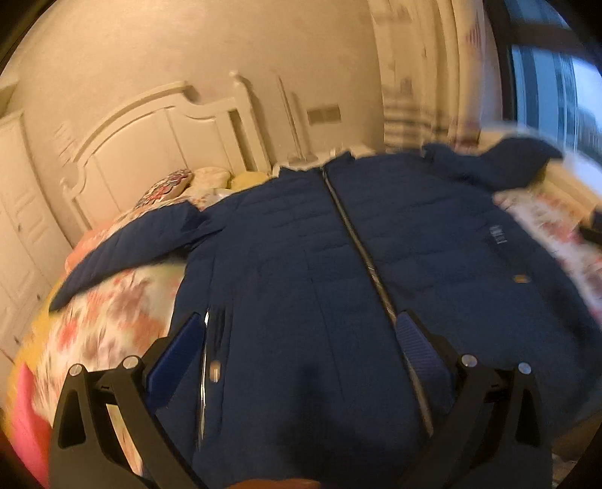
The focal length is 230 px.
Operator: closer one? pixel [410, 258] / pixel [437, 372]
Robot: pixel [437, 372]
Operator: For this image, determine the depth of pixel [192, 218]. [meters]
Robot: 0.411
Operator: What is the depth value of pixel [256, 310] (meters)?
Robot: 0.252
Operator: Check whether pixel [154, 350] lies at a greater depth than pixel [238, 214]. Reply YES or NO.
Robot: NO
